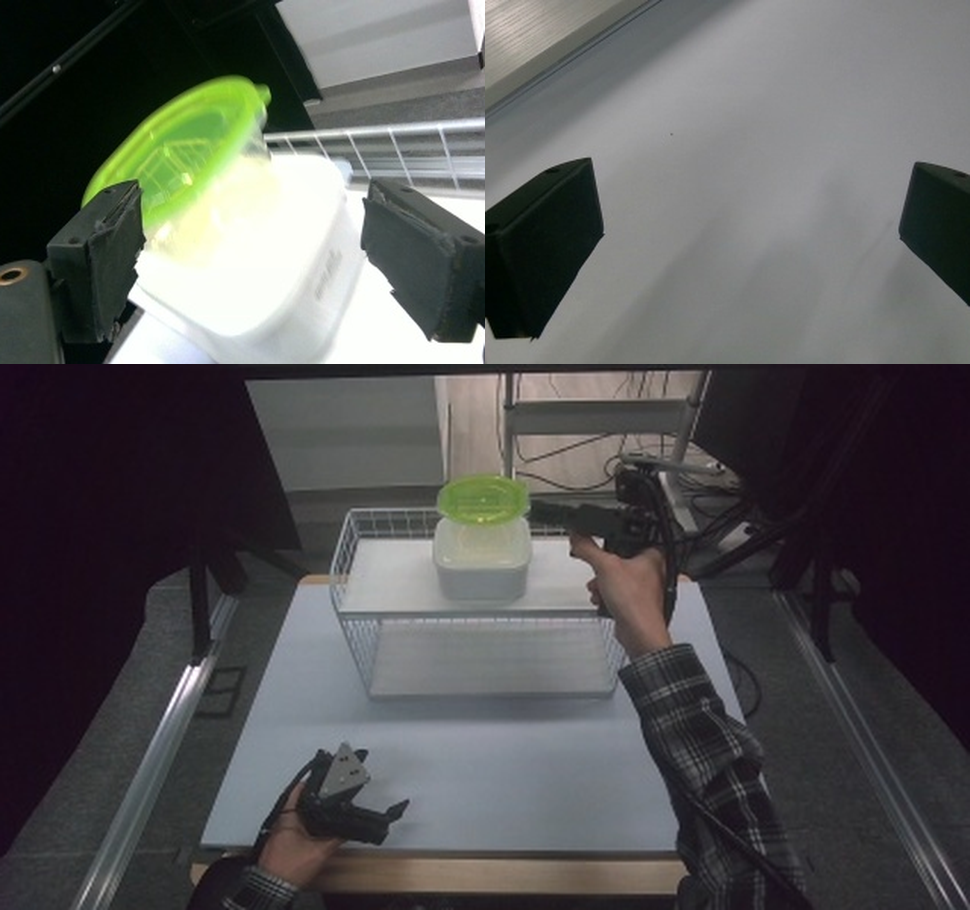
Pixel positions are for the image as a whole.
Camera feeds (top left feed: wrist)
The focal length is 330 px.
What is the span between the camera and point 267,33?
53.88 inches

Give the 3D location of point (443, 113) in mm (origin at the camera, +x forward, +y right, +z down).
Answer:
(1435, 849, -293)

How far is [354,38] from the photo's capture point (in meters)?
1.684

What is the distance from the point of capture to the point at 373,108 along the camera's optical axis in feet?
5.548

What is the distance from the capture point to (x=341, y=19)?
1637 mm

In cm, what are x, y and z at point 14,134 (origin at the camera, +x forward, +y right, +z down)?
(97.0, -70.2, -14.7)

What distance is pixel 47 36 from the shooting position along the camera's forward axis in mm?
1068

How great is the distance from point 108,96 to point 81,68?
0.129 m

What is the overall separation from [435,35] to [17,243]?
1856 millimetres

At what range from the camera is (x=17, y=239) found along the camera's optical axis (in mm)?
1001

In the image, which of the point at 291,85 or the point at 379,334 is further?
the point at 291,85

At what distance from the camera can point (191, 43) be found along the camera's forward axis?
1.489m

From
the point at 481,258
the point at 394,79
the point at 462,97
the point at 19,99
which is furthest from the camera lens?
the point at 394,79

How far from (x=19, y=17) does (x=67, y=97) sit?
10.81 inches

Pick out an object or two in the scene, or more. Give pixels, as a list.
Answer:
- green-lidded tub (185,159)
- white container (269,257)

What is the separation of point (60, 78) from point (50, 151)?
251 mm

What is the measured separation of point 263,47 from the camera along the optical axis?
141.2 cm
